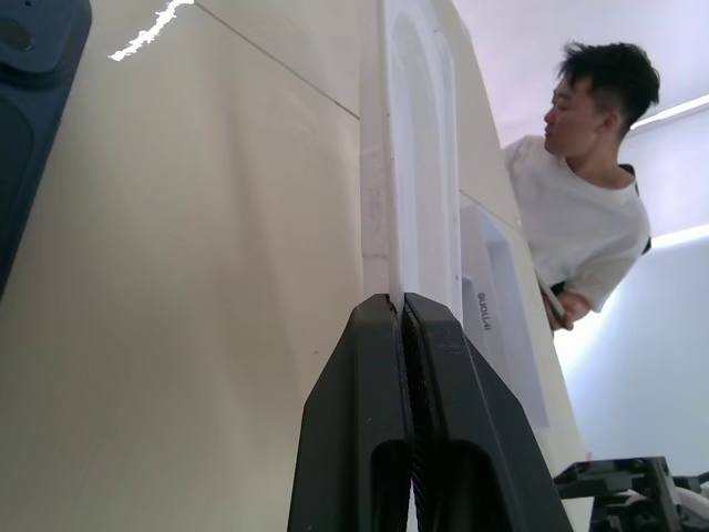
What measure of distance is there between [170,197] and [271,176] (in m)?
0.053

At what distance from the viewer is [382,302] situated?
3.53 inches

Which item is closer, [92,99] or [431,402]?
[431,402]

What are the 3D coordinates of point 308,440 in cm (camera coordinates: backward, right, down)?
(-6.2, -0.7, 2.4)

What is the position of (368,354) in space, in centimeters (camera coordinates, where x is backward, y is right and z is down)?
(-7.0, 0.2, 1.4)

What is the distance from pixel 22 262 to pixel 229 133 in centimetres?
8.9

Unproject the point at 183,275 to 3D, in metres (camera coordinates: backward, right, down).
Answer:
(-0.130, -0.051, 0.002)

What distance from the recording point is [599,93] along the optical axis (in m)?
0.872

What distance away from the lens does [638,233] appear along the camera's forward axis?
0.936 m

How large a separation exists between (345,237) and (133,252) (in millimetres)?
109

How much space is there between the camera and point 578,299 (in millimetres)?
987

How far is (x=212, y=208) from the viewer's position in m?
0.146

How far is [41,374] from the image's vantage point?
9.2 centimetres

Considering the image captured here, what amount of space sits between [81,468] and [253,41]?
177 millimetres

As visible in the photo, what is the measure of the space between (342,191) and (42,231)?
14.2 centimetres

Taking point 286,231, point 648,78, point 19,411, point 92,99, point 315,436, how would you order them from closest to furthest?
point 315,436 → point 19,411 → point 92,99 → point 286,231 → point 648,78

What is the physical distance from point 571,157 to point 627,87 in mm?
164

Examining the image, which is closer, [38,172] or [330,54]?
[38,172]

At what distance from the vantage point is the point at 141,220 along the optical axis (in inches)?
4.82

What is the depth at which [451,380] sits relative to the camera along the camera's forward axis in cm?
6.5

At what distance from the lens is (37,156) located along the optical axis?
0.320ft

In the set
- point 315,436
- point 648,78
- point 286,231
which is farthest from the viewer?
point 648,78

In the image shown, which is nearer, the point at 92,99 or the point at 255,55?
the point at 92,99
